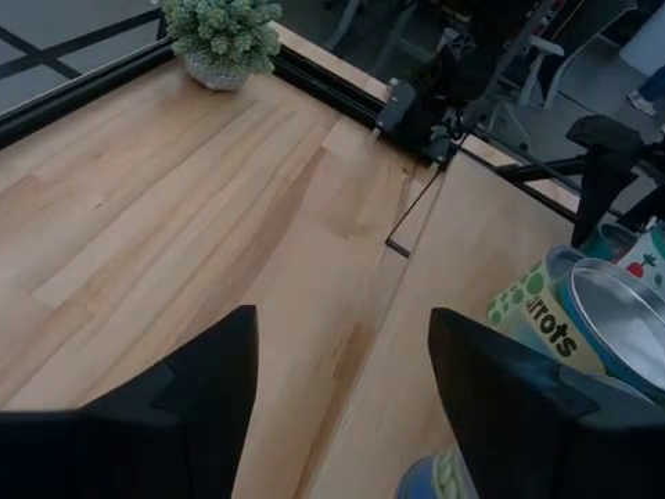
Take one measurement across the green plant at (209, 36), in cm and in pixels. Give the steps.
Real size: about 13.3 cm
Edges: (172, 36), (276, 36)
Apparent size = 276 - 172 = 104 px
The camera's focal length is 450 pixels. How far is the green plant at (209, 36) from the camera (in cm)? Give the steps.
Depth = focal length * real size / apparent size = 450 * 13.3 / 104 = 57.5 cm
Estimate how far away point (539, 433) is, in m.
0.066
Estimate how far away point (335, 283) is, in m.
0.486
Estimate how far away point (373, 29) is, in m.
3.481
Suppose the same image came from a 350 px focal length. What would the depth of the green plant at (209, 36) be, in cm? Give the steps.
Depth = focal length * real size / apparent size = 350 * 13.3 / 104 = 44.8 cm
